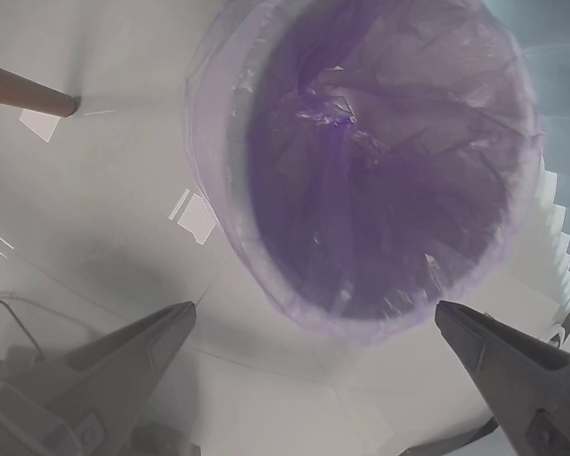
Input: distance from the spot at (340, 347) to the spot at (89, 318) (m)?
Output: 0.452
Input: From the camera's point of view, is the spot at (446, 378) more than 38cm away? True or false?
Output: True
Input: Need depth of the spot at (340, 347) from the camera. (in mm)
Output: 504
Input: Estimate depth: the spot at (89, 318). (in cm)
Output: 35.2
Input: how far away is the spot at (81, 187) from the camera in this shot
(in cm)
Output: 29.0
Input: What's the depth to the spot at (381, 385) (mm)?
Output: 605
